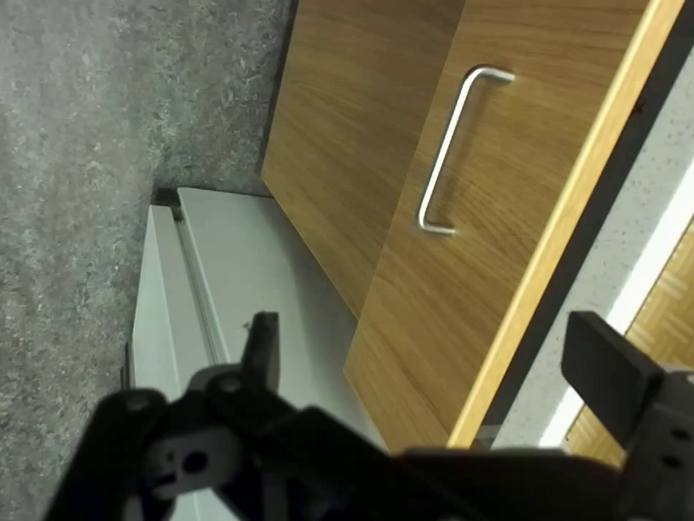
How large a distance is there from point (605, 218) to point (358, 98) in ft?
1.247

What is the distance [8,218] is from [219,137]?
1.406 ft

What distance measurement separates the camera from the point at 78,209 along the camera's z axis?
3.304ft

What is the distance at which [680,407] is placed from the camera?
0.105 metres

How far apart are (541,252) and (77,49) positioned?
0.895m

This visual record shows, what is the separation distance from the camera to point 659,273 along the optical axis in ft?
0.921

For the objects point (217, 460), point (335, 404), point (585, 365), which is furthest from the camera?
point (335, 404)

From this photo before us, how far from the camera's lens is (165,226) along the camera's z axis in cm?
87.2

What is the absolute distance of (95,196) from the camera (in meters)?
1.006

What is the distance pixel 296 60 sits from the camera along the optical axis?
33.87 inches

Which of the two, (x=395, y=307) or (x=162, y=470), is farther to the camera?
(x=395, y=307)

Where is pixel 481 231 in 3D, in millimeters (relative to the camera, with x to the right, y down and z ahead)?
(85, -18, 343)

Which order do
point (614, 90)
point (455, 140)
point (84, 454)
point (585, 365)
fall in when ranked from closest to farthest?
point (84, 454), point (585, 365), point (614, 90), point (455, 140)

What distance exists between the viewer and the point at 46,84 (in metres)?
0.897

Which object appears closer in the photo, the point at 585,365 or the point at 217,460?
the point at 217,460

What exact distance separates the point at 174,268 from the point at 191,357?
0.215 metres

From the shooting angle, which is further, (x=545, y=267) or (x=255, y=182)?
(x=255, y=182)

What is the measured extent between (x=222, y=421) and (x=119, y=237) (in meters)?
1.049

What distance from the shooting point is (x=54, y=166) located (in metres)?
0.959

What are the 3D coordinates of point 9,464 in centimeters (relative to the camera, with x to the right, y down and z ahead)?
(-80.5, 48.5, 122.0)

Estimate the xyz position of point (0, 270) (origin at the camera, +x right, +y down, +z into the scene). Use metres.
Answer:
(-0.685, 0.019, 1.012)

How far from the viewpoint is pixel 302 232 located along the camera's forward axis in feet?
2.477

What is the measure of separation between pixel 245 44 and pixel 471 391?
0.842m
